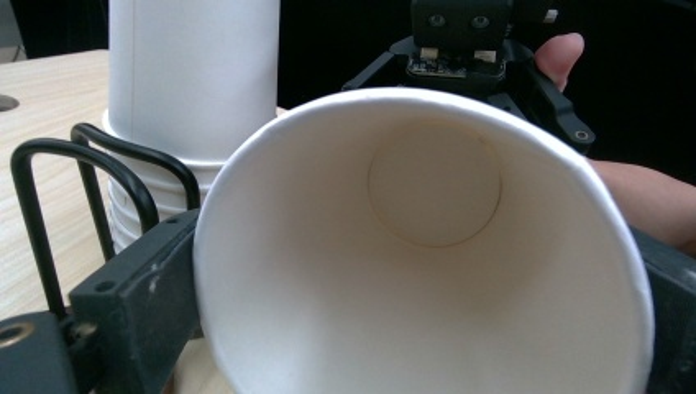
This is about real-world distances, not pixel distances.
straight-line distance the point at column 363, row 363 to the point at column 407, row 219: 6.2 centimetres
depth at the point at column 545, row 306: 7.0 centimetres
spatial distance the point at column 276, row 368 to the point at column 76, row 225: 27.9 centimetres
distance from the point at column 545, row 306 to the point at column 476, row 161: 7.1 centimetres
